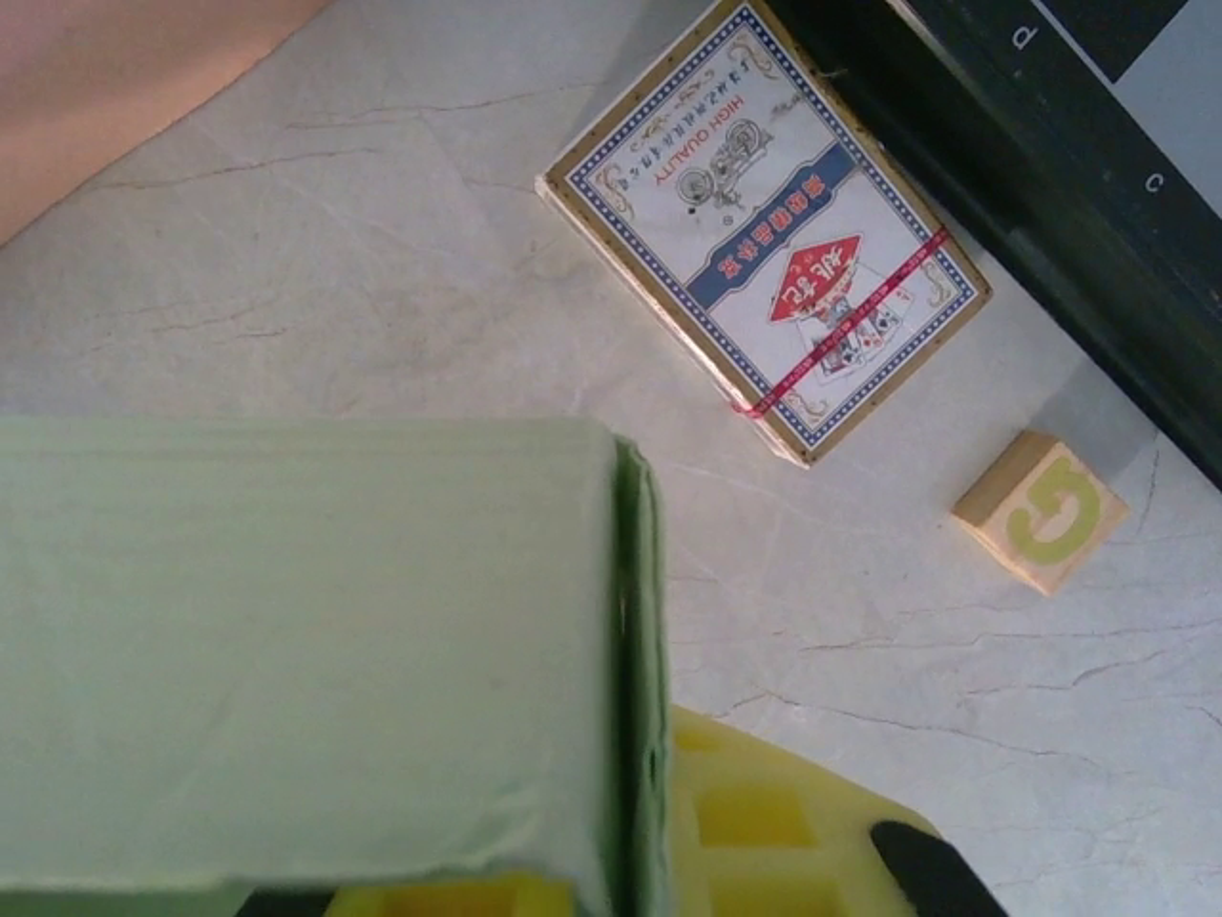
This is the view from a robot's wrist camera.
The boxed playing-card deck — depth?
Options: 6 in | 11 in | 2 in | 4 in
6 in
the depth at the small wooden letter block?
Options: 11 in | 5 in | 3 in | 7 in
7 in
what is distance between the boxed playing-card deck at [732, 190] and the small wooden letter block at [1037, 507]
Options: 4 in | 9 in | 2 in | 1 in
4 in
